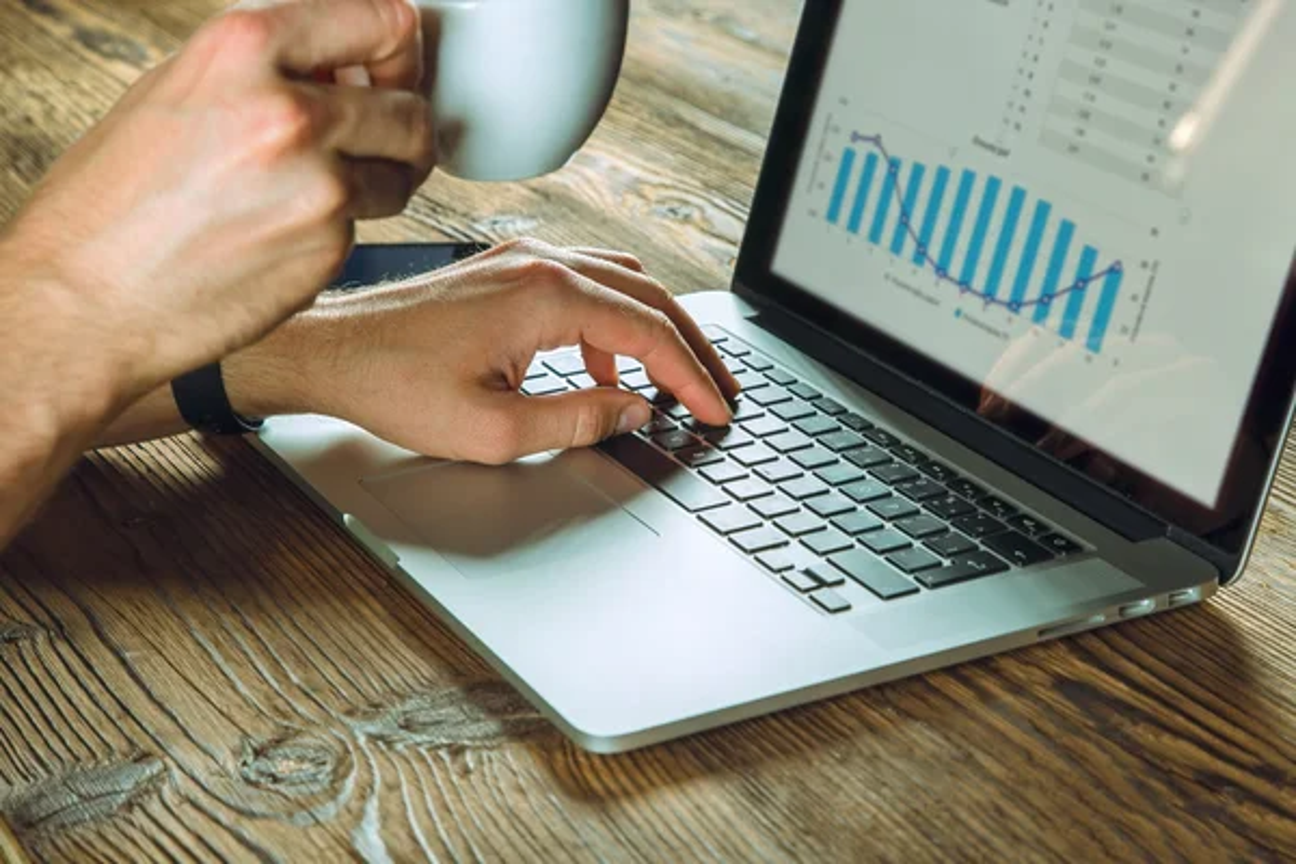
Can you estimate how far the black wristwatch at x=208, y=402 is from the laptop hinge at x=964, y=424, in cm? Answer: 26.8
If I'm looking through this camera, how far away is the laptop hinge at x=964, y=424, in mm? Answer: 882
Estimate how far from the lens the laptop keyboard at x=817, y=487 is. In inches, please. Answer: 33.1
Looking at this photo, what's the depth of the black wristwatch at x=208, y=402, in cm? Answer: 85.8
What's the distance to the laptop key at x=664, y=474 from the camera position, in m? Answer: 0.847
